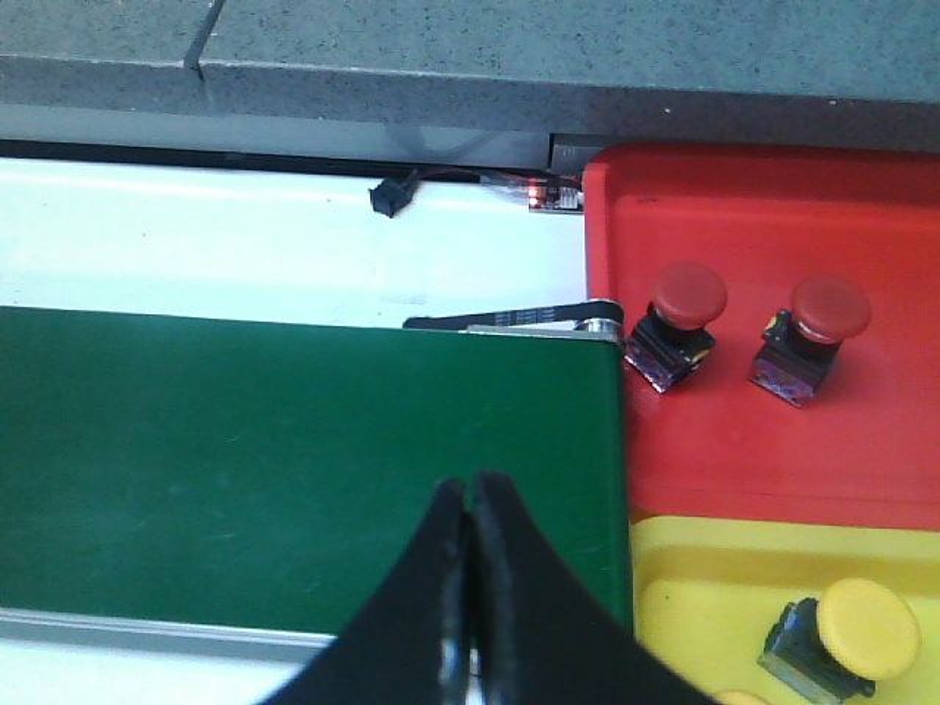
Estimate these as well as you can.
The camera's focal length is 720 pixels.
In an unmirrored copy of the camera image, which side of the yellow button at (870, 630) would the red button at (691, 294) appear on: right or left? left
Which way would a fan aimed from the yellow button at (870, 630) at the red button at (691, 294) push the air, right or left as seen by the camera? left
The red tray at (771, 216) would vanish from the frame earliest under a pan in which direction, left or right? left
